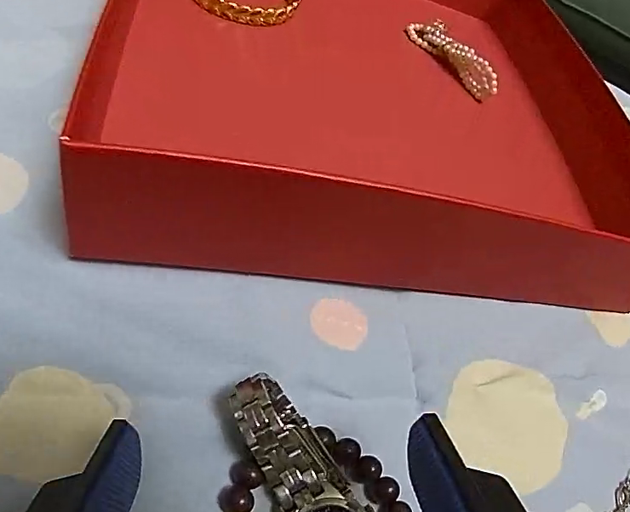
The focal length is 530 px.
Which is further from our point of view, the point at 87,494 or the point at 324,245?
the point at 324,245

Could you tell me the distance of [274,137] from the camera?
7.94 inches

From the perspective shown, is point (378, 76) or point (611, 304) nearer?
point (611, 304)

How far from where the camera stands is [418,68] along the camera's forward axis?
270 mm

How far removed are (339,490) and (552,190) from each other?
0.193 metres

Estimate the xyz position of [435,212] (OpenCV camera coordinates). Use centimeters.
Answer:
(3.3, -1.2, 14.3)

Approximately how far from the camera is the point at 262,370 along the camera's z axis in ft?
0.488

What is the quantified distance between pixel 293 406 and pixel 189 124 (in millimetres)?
110

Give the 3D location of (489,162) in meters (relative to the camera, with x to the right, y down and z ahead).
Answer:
(0.084, -0.046, 0.243)

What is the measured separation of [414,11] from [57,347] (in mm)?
289

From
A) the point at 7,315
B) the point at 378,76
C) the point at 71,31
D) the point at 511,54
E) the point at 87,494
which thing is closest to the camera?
the point at 87,494

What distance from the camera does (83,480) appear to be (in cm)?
8.2

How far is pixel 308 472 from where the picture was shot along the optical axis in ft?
0.417

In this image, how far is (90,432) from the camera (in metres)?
0.122

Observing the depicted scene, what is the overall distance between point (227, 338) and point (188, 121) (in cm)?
8.9

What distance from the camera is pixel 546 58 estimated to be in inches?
11.20

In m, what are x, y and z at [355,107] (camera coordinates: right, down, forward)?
(0.019, -0.067, 0.230)

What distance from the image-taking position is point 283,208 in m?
0.136

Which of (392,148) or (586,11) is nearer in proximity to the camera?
(392,148)

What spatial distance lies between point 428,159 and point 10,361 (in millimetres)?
182

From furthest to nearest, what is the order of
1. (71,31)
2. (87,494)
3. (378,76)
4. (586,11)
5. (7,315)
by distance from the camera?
(586,11), (378,76), (71,31), (7,315), (87,494)

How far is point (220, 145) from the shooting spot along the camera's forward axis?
0.190 m

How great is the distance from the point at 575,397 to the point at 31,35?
274 millimetres
